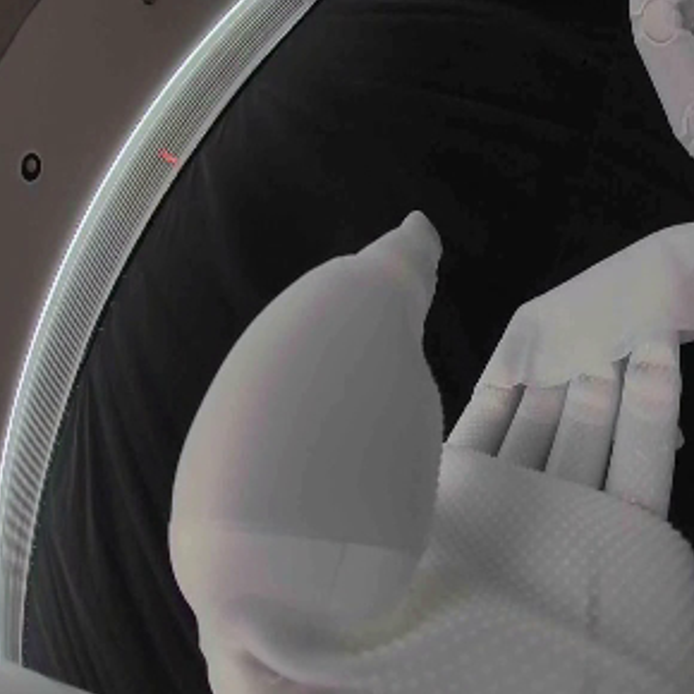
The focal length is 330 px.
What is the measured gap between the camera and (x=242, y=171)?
959 mm

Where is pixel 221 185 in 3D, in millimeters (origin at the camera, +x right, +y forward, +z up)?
(-430, 994, 411)

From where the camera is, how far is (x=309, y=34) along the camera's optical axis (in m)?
1.05

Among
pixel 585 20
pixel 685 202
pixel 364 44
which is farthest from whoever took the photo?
pixel 364 44

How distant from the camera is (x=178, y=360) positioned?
2.852 ft

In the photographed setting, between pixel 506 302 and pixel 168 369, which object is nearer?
pixel 506 302

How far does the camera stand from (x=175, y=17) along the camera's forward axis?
0.88 meters

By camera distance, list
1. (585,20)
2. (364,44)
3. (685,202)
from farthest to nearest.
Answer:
(364,44) → (585,20) → (685,202)

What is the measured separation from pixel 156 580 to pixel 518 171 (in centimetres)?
117.0

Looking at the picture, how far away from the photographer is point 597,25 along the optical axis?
0.52 metres

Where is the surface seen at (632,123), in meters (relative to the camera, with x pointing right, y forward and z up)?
(0.602, 0.439, 0.379)

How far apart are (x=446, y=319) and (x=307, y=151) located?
0.57m

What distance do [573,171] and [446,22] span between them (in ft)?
1.96

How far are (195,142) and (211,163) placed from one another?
0.661 ft

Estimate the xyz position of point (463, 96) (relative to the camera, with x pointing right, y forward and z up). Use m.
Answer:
(0.270, 0.658, 0.491)

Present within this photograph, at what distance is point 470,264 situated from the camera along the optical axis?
56.3 cm

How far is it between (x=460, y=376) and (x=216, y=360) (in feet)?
1.92

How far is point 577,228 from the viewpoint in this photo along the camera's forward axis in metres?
0.47

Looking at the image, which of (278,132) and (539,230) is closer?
(539,230)

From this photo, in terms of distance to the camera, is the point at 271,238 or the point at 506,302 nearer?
the point at 506,302

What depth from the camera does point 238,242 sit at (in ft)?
2.86

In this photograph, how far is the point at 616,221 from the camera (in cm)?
43.8

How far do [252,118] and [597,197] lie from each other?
3.578 feet
